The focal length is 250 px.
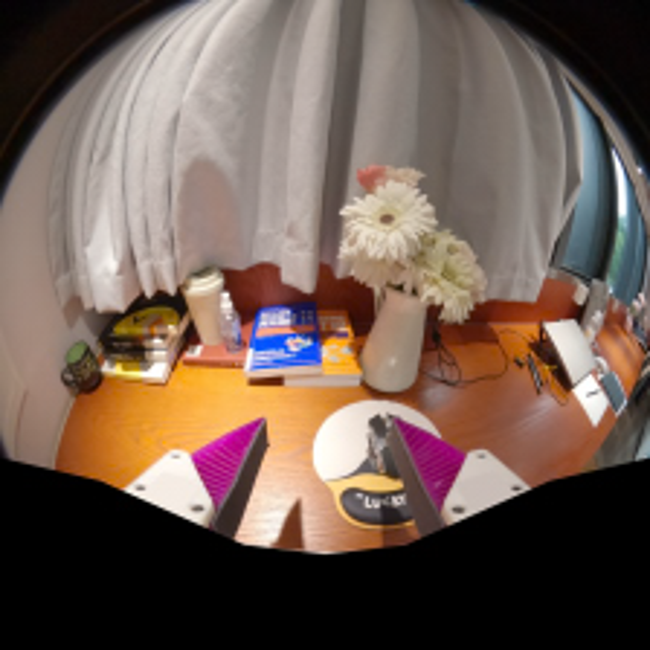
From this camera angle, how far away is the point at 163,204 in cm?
30.3

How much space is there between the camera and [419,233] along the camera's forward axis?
0.868ft

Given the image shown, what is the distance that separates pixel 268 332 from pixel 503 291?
54.5 cm

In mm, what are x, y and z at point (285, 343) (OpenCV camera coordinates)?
(-79, 39, 504)

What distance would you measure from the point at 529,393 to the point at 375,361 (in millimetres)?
441

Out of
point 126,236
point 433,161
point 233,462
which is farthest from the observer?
point 433,161

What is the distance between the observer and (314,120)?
26.8 centimetres

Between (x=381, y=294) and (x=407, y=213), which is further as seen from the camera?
(x=381, y=294)

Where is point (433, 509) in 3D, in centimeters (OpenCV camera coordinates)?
(3.8, 6.5, 6.5)

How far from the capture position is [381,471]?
341mm

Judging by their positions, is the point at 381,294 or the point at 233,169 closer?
the point at 233,169

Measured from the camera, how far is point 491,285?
46.5cm

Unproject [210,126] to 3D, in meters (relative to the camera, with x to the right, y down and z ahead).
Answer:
(-0.173, -0.297, 0.259)

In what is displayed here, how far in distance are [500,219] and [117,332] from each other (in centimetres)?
89.0

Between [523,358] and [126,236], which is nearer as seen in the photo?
[126,236]

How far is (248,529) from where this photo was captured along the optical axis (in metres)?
0.254

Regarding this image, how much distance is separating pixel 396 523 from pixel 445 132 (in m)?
0.726

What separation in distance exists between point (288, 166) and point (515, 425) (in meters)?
0.655

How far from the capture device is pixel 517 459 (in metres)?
0.329

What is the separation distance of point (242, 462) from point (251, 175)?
18.66 inches

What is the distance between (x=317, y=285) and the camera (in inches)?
23.78

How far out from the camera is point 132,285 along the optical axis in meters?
0.346

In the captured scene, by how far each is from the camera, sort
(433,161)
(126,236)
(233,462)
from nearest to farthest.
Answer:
1. (233,462)
2. (126,236)
3. (433,161)
